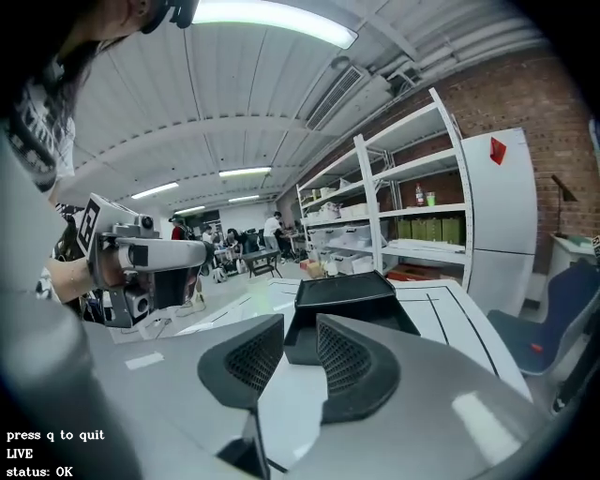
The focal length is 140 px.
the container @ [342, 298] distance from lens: 33 cm.
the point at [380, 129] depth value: 167 cm.
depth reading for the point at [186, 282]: 14 cm.
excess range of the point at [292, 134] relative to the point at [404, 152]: 102 cm.
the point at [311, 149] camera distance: 325 cm.
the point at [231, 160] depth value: 296 cm.
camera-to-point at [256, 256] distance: 232 cm.
